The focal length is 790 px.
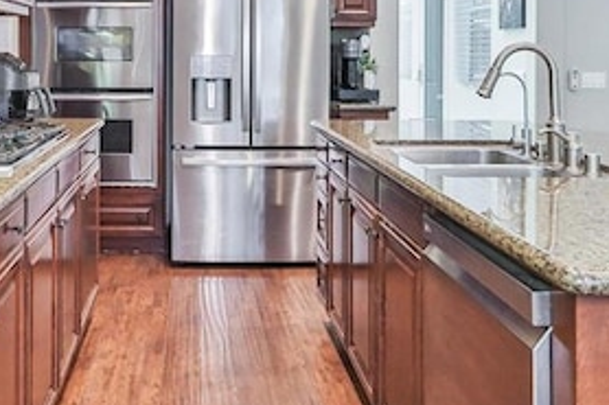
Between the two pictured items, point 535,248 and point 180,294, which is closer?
point 535,248

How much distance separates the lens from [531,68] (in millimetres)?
5493

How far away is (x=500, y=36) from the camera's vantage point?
19.1 feet

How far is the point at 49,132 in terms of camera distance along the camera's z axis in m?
2.68

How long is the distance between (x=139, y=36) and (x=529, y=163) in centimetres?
263

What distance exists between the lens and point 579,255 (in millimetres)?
1243

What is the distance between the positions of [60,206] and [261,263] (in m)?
2.29

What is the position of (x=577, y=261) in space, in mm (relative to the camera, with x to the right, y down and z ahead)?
(373, 77, 1209)

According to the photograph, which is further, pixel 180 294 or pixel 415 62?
pixel 415 62

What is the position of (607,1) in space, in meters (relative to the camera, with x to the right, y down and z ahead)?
(1.94, -1.33, 5.46)

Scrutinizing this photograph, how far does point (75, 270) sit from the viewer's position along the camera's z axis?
2.81m

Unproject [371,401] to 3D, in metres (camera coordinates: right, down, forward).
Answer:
(0.19, 0.60, 2.58)

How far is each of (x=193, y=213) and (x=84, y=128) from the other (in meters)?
1.34

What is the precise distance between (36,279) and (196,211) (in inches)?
98.1

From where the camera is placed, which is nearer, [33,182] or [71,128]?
[33,182]

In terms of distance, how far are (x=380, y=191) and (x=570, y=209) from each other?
2.65 feet

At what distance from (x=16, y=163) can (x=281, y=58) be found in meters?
2.70

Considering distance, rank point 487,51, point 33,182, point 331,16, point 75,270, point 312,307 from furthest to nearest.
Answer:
point 487,51 > point 331,16 > point 312,307 > point 75,270 > point 33,182

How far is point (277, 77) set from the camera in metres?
4.49

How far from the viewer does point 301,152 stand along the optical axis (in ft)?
15.0

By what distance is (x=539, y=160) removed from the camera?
2488 mm

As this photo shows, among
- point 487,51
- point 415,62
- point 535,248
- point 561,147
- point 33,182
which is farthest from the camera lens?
point 415,62

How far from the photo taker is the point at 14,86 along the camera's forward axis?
3.22m
